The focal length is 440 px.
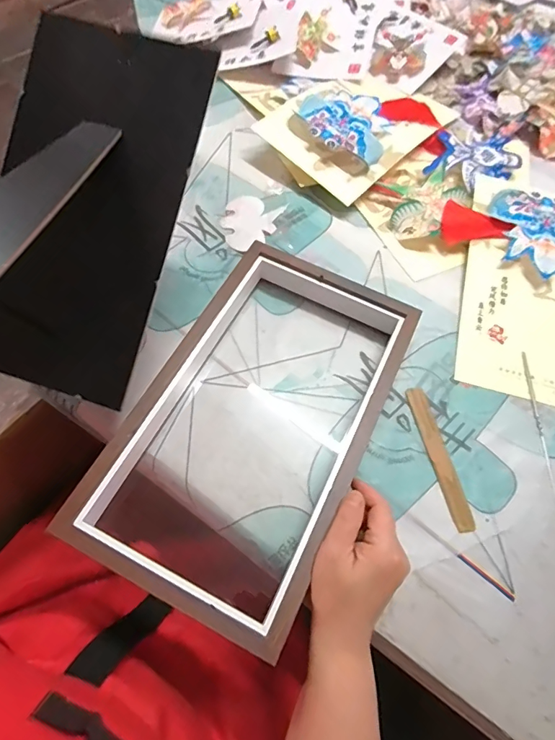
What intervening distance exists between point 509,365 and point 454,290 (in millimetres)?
110

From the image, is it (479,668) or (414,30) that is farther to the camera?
(414,30)

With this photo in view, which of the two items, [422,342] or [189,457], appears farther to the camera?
[422,342]

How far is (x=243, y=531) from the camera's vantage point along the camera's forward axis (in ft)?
1.312

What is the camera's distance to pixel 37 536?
1.792 feet

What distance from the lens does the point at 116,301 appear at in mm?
377

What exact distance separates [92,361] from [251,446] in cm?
16.8

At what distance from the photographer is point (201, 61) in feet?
1.203

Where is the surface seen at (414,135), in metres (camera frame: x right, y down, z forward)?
(0.202, -0.345, 0.644)

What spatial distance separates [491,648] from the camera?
366 millimetres

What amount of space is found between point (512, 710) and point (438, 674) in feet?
0.196

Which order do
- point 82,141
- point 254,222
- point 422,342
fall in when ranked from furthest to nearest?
point 254,222 → point 422,342 → point 82,141

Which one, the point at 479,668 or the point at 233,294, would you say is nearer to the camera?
the point at 479,668

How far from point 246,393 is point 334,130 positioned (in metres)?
0.380

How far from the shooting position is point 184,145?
0.370m

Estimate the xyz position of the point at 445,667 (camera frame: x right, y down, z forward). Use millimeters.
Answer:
(137, 243, 362)

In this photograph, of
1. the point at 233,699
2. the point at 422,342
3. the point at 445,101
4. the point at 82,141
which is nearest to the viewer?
the point at 82,141

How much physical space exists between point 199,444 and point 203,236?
0.273 metres

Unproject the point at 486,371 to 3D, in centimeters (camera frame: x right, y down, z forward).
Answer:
(23.2, 0.2, 49.1)

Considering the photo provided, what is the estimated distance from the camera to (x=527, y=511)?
421 mm

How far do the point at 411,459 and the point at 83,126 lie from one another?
42.3cm

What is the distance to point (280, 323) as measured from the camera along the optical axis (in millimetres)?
503

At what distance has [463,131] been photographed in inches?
27.06
